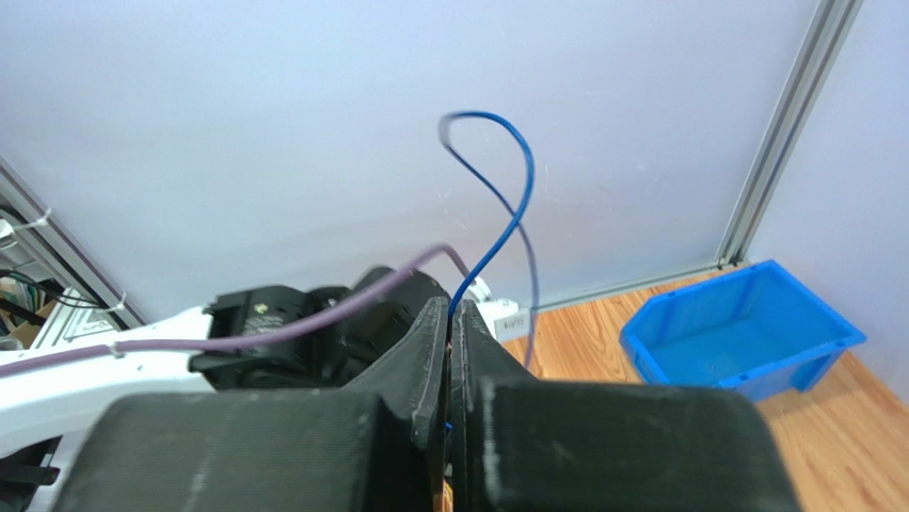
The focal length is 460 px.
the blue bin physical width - 171 millimetres
